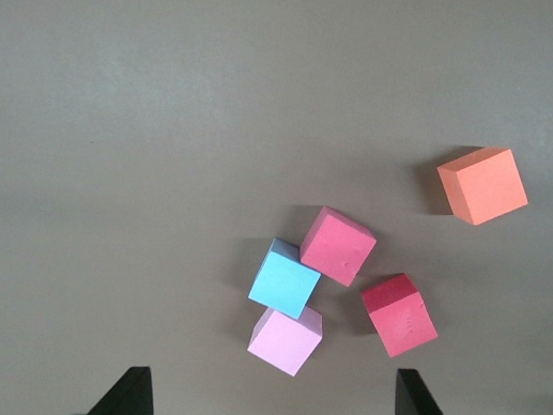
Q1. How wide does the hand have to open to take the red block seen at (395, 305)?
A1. The red block seen at (395, 305): about 0.060 meters.

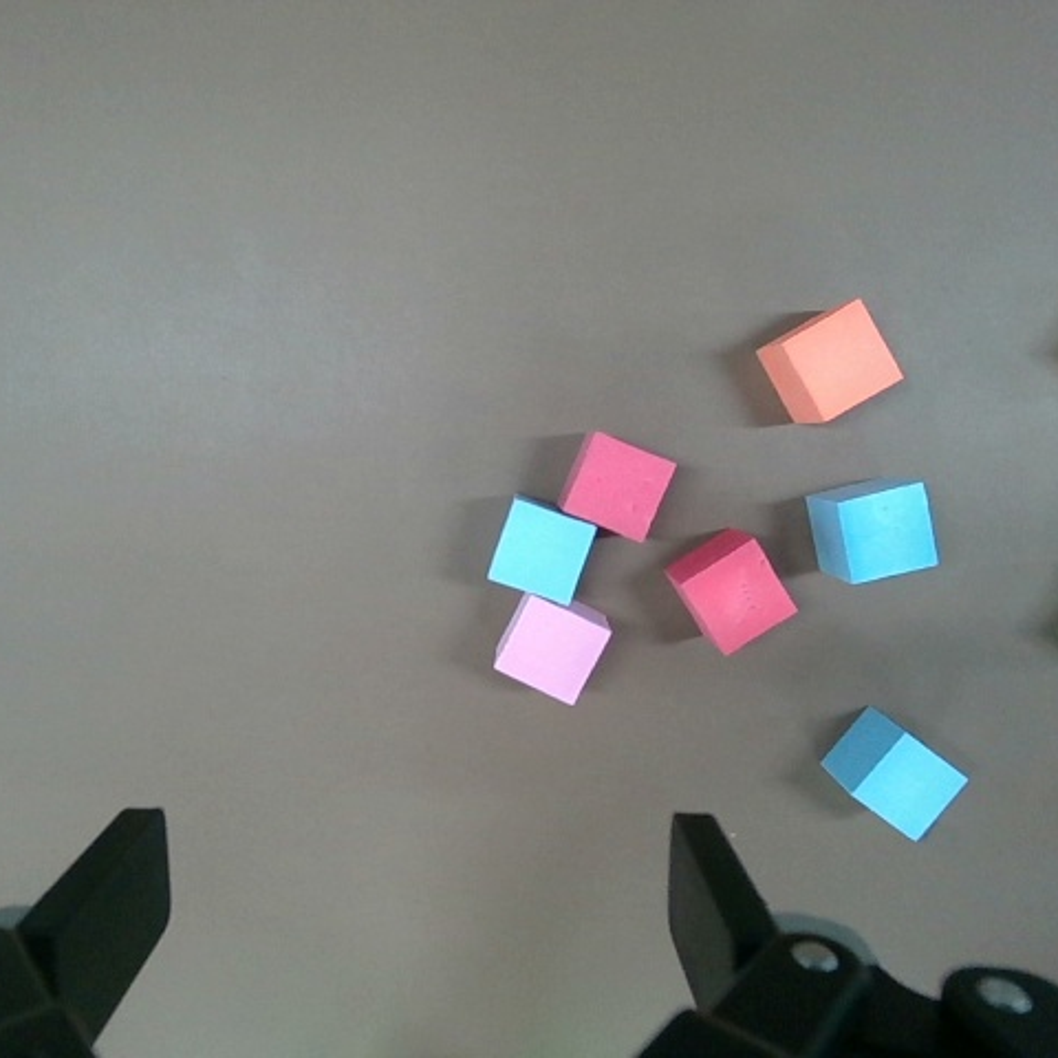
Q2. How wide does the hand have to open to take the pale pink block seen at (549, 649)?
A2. The pale pink block seen at (549, 649): about 0.067 meters.

